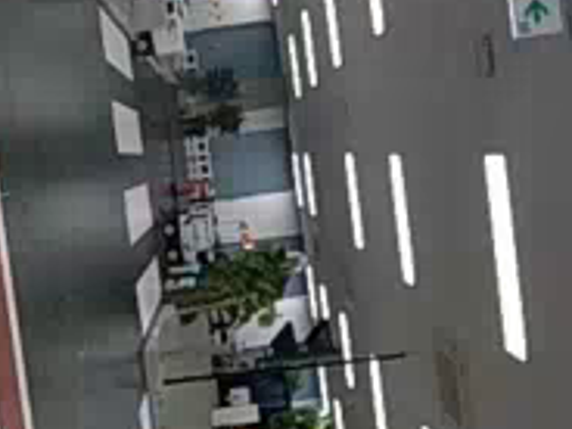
Along the viewing direction, how far away is the spot at pixel [442, 125]? A rough figure will do. Say it as you would aloud.
Answer:
Five hundred eighteen centimetres
From where the camera is, is the spot at pixel [396, 399] the more distant one compared to the spot at pixel [312, 138]? Write 1 for yes and 0 for no.
Answer:
0
For the spot at pixel [194, 194] and the spot at pixel [570, 380], how much farther from the camera is the first? A rough figure will do. Say it as you would aloud.
Answer:
Six hundred ninety-one centimetres
Can you tell how far the spot at pixel [505, 216] is from the camera? A rough figure will do. Say it as you would aloud.
Answer:
Four hundred twenty-one centimetres
What's the camera depth reading for the spot at pixel [247, 23]? A rough figure will do. Say it as you would aloud.
Answer:
One thousand eight centimetres
How far apart, point to point, are the spot at pixel [396, 399] and the spot at pixel [194, 194]? A rough figure will do. Say it as you would aloud.
Answer:
Four hundred fifty-one centimetres
